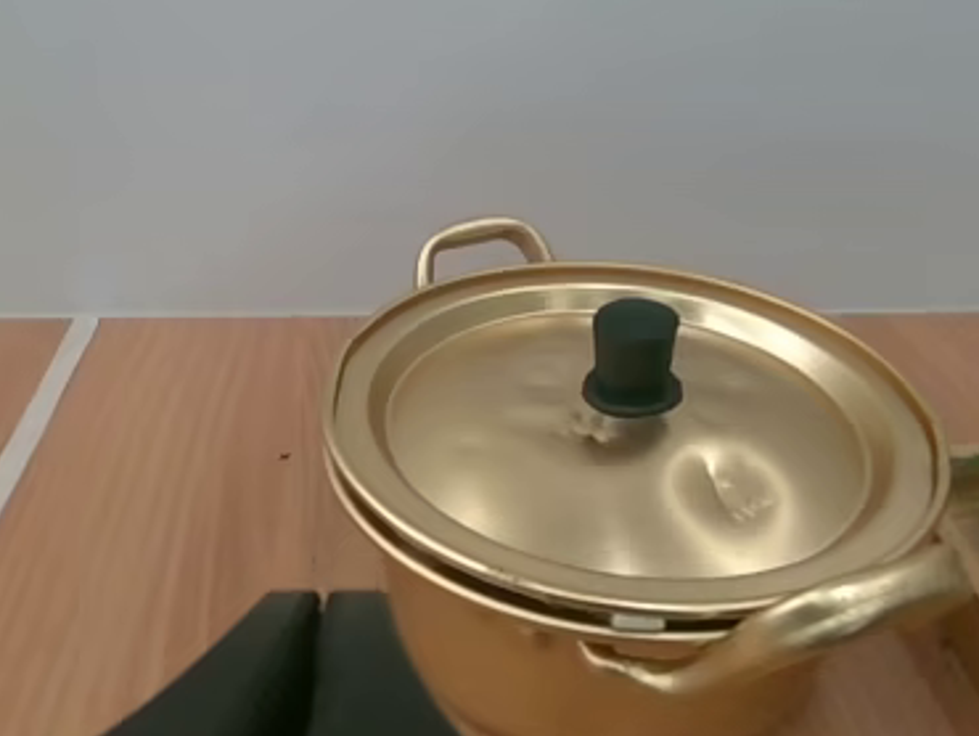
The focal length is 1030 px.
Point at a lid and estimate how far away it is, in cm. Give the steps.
Pixel: (604, 435)
Opposite edges: (343, 357), (930, 529)
Span in pixels = √((930 − 343)² + (529 − 357)²) = 612 px
Real span ≈ 16.4 cm
Distance = focal length × real span ÷ span in pixels = 1030 × 16.4 ÷ 612 = 27.6 cm
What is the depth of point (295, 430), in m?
0.41
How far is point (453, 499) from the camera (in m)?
0.26
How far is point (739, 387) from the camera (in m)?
0.30
